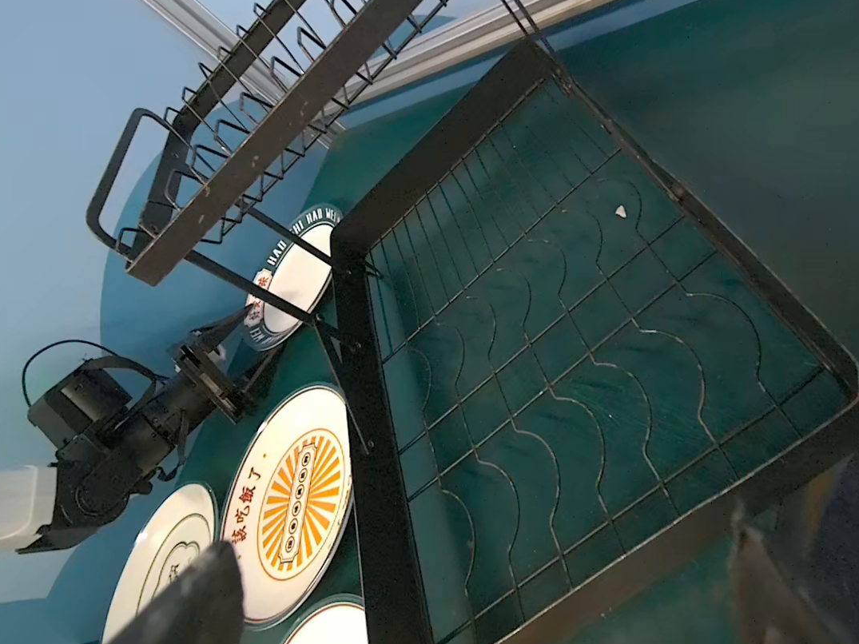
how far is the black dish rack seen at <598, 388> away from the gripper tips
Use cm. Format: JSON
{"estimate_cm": 28.1}
